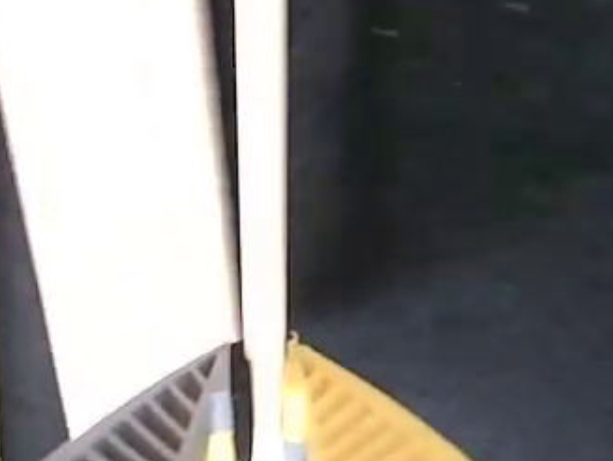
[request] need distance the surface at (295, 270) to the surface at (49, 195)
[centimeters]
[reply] 4.1
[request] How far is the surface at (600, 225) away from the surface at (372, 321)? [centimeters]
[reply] 3.7
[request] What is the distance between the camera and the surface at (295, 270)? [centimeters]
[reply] 13.5
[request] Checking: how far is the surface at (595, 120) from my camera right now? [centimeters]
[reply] 12.0
